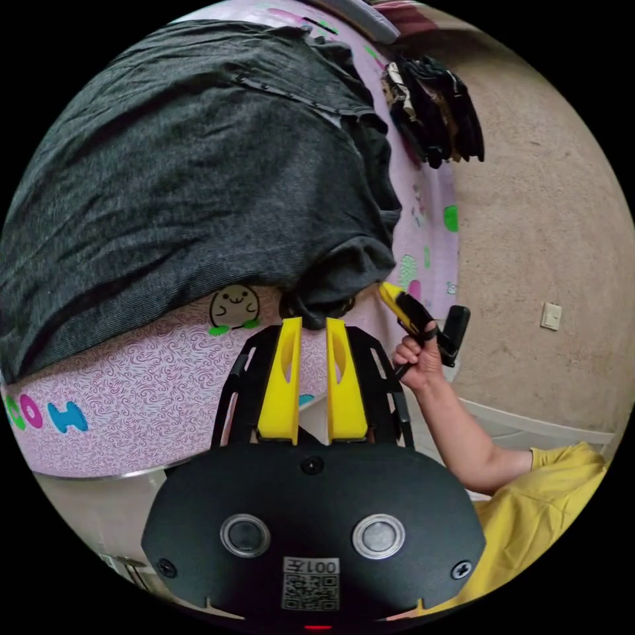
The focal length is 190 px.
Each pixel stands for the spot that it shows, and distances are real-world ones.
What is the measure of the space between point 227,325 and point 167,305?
0.07 m

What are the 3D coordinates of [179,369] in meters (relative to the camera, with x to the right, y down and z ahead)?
(-0.128, 0.043, 0.137)

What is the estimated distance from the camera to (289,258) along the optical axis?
15.5 centimetres

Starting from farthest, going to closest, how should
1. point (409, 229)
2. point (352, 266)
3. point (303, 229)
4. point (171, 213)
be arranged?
point (409, 229), point (352, 266), point (303, 229), point (171, 213)

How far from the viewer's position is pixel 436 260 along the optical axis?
0.71 metres

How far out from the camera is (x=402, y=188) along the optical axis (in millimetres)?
414

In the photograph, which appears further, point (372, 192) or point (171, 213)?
point (372, 192)

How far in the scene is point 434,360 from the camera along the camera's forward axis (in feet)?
0.89

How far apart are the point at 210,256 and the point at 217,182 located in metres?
0.07

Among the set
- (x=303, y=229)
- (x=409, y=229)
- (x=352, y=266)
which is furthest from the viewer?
(x=409, y=229)

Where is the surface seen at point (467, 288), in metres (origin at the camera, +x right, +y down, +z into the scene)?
(0.669, -0.155, 0.685)

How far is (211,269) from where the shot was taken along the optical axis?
122mm

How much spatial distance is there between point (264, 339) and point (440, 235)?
88.1 centimetres

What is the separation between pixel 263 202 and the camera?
0.16 meters

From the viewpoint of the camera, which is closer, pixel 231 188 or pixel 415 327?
pixel 231 188

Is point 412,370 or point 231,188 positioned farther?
point 412,370

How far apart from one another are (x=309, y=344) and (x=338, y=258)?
0.12m

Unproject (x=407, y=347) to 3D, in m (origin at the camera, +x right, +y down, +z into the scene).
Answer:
(0.143, 0.042, 0.288)

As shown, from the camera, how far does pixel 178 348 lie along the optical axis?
5.32 inches

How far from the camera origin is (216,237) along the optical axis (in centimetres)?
13.6

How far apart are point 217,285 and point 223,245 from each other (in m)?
0.04

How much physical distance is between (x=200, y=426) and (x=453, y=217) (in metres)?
1.04

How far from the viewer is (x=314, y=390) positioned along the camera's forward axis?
0.888ft
